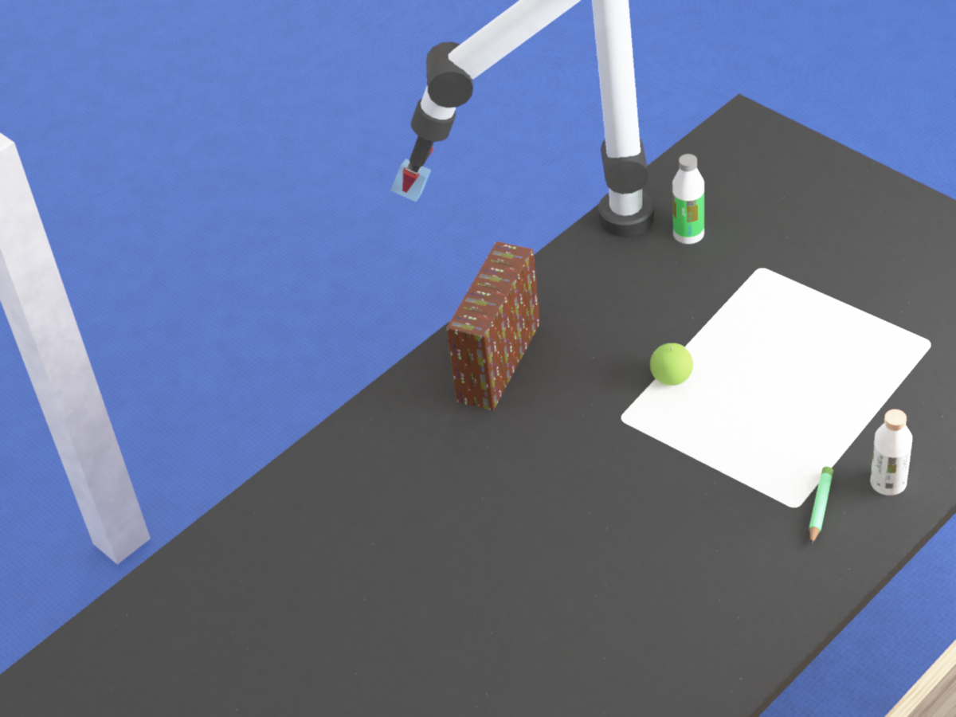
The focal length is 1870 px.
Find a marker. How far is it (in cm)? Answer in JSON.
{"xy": [820, 502], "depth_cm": 276.2}
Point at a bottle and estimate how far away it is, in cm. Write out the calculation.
Pixel: (891, 454)
Edge pixels: (873, 450), (909, 454)
Size in pixels = sqrt((909 - 873)^2 + (454 - 450)^2) = 36 px
Actual size ≈ 5.1 cm
Distance from the camera = focal length * actual size / size in pixels = 1870 * 5.1 / 36 = 264.9 cm
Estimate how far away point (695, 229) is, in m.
3.172
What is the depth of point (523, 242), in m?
4.582
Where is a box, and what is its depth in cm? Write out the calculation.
Pixel: (493, 325)
Edge pixels: (456, 395), (532, 250)
Size in pixels = sqrt((532 - 456)^2 + (395 - 250)^2) = 164 px
Actual size ≈ 26.1 cm
Distance from the camera = focal length * actual size / size in pixels = 1870 * 26.1 / 164 = 297.6 cm
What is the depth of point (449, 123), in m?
3.047
